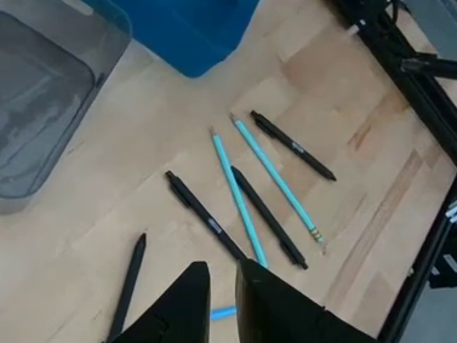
(1) How far the fingers are from the pen near column 287, row 246?
Solution: about 35.5 cm
(2) Is my end effector aligned on the light blue pencil near column 241, row 127 inside 3.9 cm? (yes/no)
Solution: no
(3) how far ahead along the gripper direction is the light blue pencil near column 241, row 127
Solution: about 37.1 cm
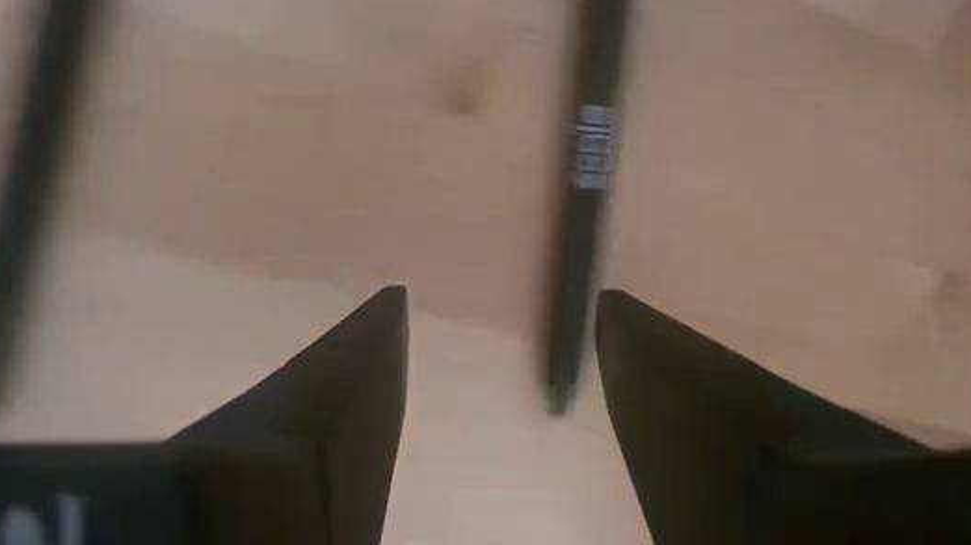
(4) How far the fingers are from the black pen near column 588, row 136?
Solution: about 4.7 cm
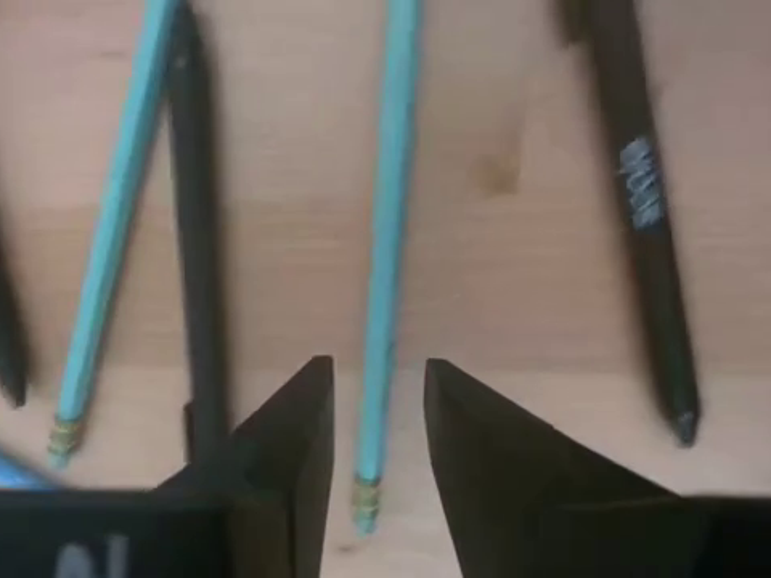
(5) How far the fingers are from the black stick near column 603, row 23?
Solution: about 8.3 cm
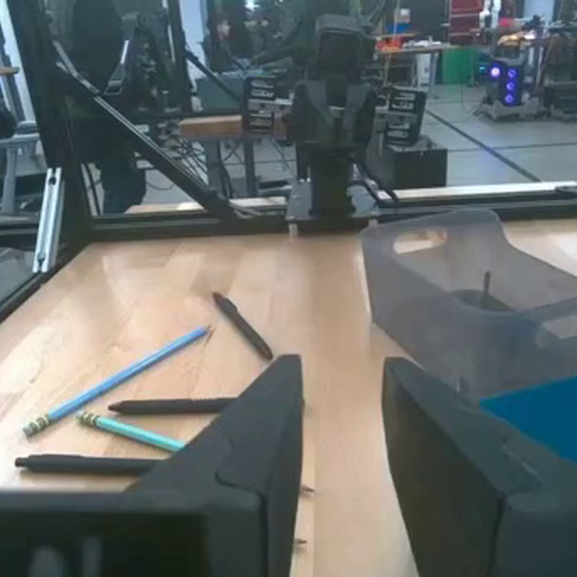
(6) How far the fingers are from the blue stick near column 140, row 367?
Solution: about 36.7 cm
